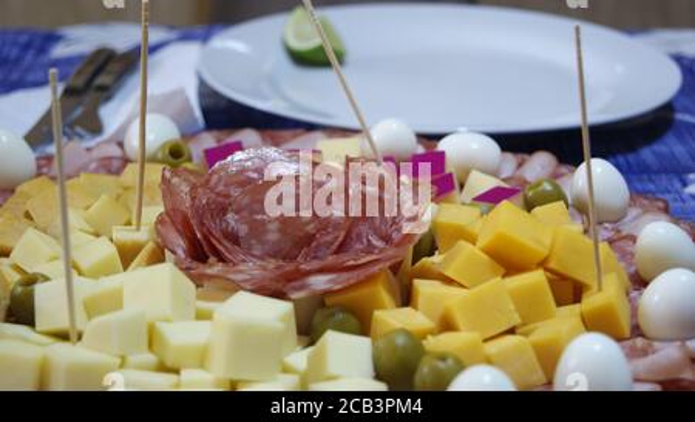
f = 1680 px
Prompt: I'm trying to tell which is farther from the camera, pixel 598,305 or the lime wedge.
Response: the lime wedge

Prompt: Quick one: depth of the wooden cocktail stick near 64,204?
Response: roughly 53 cm

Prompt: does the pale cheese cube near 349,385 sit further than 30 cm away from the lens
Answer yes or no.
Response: yes

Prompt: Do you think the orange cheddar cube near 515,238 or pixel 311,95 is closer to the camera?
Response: the orange cheddar cube near 515,238

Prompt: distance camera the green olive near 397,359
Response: roughly 53 cm

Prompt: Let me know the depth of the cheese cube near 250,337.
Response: roughly 52 cm

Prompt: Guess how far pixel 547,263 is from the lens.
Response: roughly 58 cm

